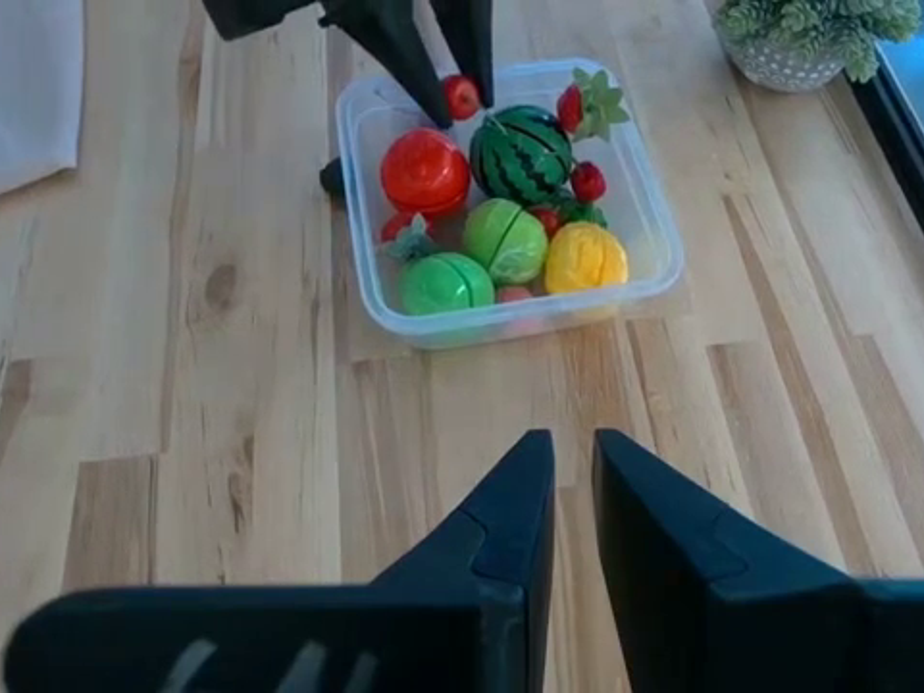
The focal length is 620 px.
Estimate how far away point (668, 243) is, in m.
0.358
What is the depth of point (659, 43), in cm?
53.6
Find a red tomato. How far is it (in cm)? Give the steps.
Pixel: (426, 174)
Opposite edges: (382, 165), (468, 177)
Span in pixels = √((468 - 382)² + (177 - 165)²) = 87 px
Physical span ≈ 5.7 cm
Distance from the camera = focal length × physical span / span in pixels = 620 × 5.7 / 87 = 40.6 cm
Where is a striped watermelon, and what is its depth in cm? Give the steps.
Pixel: (520, 154)
Opposite edges: (470, 155), (572, 155)
Span in pixels = 572 - 470 = 102 px
Physical span ≈ 6.4 cm
Distance from the camera = focal length × physical span / span in pixels = 620 × 6.4 / 102 = 38.9 cm
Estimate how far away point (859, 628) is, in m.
0.035
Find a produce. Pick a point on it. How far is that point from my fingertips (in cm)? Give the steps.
Where the fingertips would meet: at (573, 454), depth ≈ 10.9 cm
Produce: at (584, 266), depth ≈ 37.1 cm
Ahead = object depth - fingertip depth = 37.1 - 10.9 = 26.2 cm
Right of the fingertips ≈ 3.2 cm
Down from the fingertips ≈ -6.7 cm
Distance = √(ahead² + right² + down²) = √(26.2² + 3.2² + (-6.7)²) = 27.2 cm
